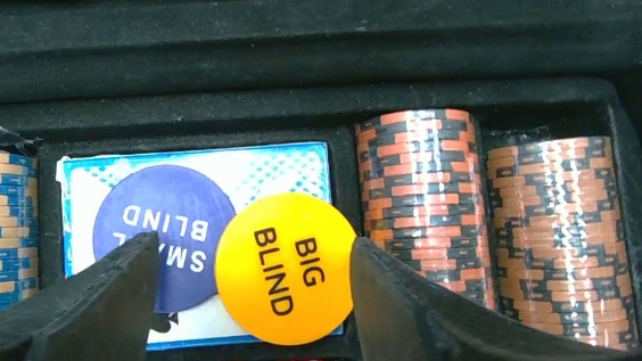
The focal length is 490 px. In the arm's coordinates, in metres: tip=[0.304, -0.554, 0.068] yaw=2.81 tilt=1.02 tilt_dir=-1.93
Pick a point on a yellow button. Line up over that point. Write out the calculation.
Yellow button: at (284, 251)
Going straight down, the gripper lands at: (251, 247)
Error right in the image ≈ 0.010 m
Error up in the image ≈ -0.002 m
Image right, in the arm's axes = (cos(yaw), sin(yaw)) = (cos(2.81), sin(2.81)) = (-0.946, 0.326)
Image up, in the arm's axes = (-sin(yaw), cos(yaw)) = (-0.326, -0.946)
Move = error right × image right + error up × image up = 0.010 × (-0.946, 0.326) + (-0.002) × (-0.326, -0.946) = (-0.009, 0.005) m
New position = tip + move = (0.304, -0.554) + (-0.009, 0.005) = (0.295, -0.549) m
Distance to move = √((-0.009)² + 0.005²) = 0.010 m
Lined up before moving (within 0.02 m)? 0.010 < 0.02, so yes
